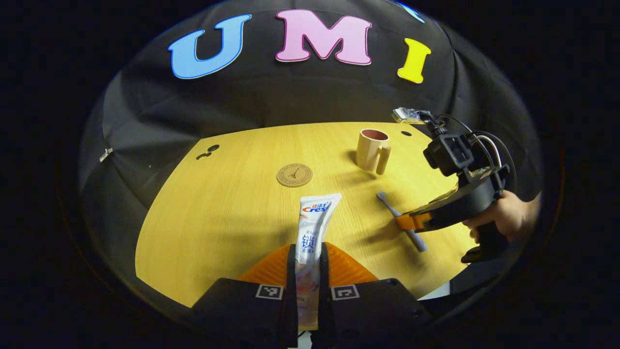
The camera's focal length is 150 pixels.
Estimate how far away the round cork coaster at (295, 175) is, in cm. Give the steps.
Actual size ≈ 9.0 cm
Edges: (276, 175), (312, 175)
Size in pixels = 312 - 276 = 36 px
Depth = focal length × actual size / size in pixels = 150 × 9.0 / 36 = 37.5 cm
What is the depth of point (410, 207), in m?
0.267
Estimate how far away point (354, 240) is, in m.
0.238
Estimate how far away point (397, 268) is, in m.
0.181
